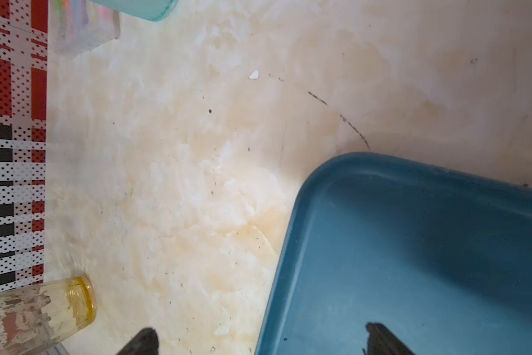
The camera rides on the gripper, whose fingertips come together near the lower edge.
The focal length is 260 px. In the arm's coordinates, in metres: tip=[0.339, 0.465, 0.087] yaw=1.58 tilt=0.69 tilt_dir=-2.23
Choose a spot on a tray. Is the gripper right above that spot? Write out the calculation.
Tray: pixel (483, 266)
Where the gripper would land: (322, 289)
Offset right in the picture ≈ 0.072 m
Offset up in the picture ≈ 0.025 m
Picture right, in the arm's axes = (cos(yaw), sin(yaw)) = (cos(1.58), sin(1.58)) = (-0.009, 1.000)
Picture up, in the arm's axes = (-sin(yaw), cos(yaw)) = (-1.000, -0.009)
Move = offset right · picture right + offset up · picture up = 0.072 · (-0.009, 1.000) + 0.025 · (-1.000, -0.009) = (-0.026, 0.072) m
Target = tip + move = (0.339, 0.465) + (-0.026, 0.072) = (0.313, 0.537) m
Length of the move = √((-0.026)² + 0.072²) = 0.077 m
Lined up (within 0.02 m)? 0.077 ≥ 0.02, so no
